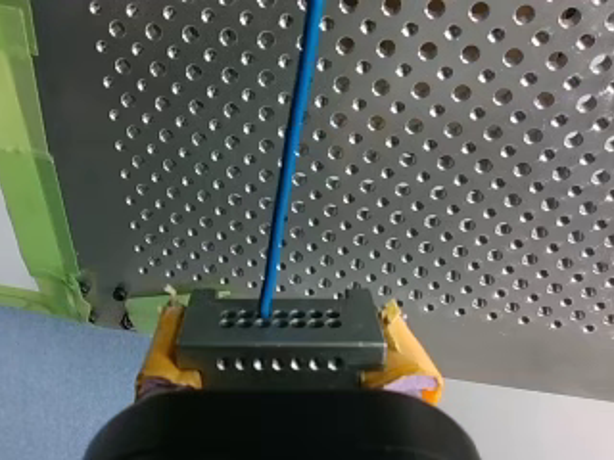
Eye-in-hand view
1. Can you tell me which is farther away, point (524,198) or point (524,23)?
Point (524,198)
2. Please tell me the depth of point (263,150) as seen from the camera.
13.2 inches
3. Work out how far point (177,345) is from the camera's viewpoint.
4.3 inches
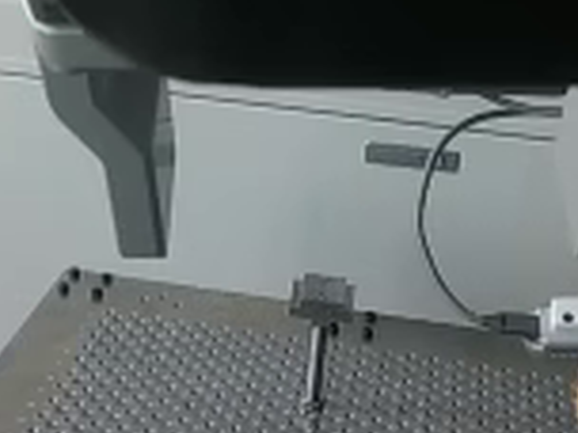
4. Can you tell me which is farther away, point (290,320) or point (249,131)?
Point (249,131)
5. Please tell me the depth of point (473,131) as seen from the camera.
55.5 inches
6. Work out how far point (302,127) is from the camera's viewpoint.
56.8 inches
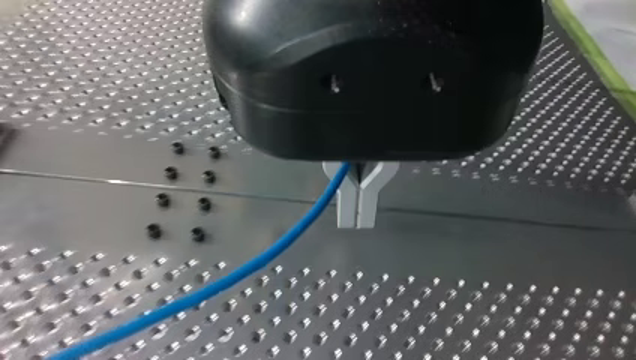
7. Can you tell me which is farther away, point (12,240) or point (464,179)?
Point (464,179)
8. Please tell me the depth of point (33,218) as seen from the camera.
12.5 inches
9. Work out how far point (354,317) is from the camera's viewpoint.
12.2 inches
